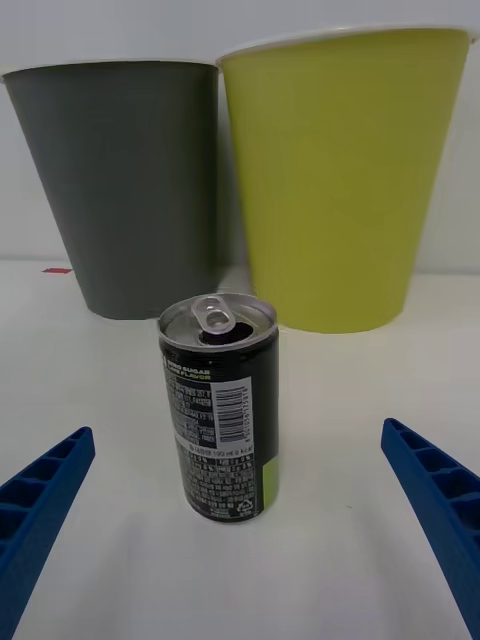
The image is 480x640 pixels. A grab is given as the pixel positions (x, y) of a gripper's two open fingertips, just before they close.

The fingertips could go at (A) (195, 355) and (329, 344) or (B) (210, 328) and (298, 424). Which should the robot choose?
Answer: B

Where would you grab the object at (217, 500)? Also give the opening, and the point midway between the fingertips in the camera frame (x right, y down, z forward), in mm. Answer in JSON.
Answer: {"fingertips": [[139, 378], [301, 364]], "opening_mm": 73, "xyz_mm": [-7, 22, 179]}

